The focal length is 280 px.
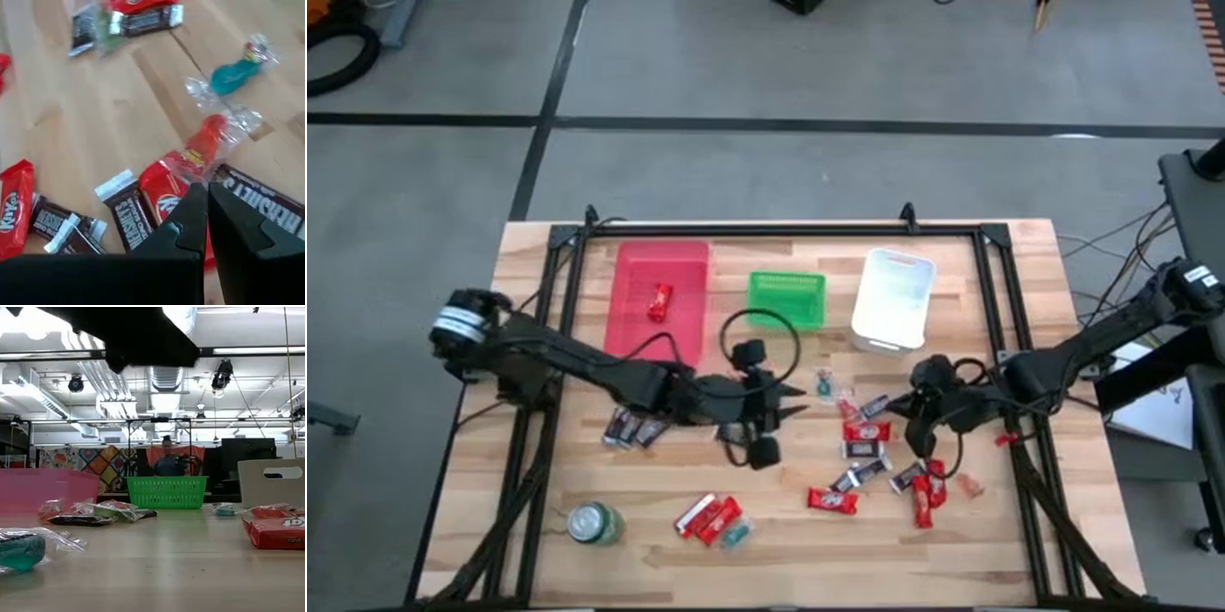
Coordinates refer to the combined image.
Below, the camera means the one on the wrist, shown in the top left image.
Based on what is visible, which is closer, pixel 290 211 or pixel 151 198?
pixel 290 211

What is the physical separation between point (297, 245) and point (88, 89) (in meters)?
0.260

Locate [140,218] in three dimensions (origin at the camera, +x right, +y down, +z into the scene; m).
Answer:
(-0.007, 0.046, 0.196)

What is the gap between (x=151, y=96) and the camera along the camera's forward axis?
24.6 cm

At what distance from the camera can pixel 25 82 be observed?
0.332 meters

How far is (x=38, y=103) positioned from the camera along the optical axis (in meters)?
0.306

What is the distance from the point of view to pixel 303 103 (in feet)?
0.607

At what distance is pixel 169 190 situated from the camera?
193 mm

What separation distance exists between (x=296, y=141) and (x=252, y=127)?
3.2cm

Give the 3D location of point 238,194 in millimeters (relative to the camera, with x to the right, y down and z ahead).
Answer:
(56, 27, 175)

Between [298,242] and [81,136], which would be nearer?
[298,242]

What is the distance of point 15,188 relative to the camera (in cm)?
24.8

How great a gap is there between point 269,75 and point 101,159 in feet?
0.501

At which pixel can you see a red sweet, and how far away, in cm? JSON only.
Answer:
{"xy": [208, 139], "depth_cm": 20.2}

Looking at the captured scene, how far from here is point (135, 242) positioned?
0.622ft

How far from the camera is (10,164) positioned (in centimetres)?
28.4

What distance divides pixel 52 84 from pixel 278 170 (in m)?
0.249

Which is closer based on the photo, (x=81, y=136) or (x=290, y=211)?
(x=290, y=211)
